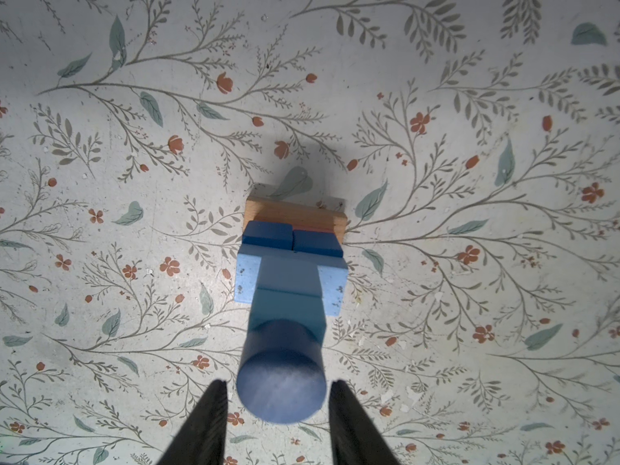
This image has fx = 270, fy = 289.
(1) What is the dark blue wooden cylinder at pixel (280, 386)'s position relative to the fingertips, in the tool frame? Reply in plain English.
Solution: Head 0.1 inches right, 0.3 inches up and 0.1 inches back.
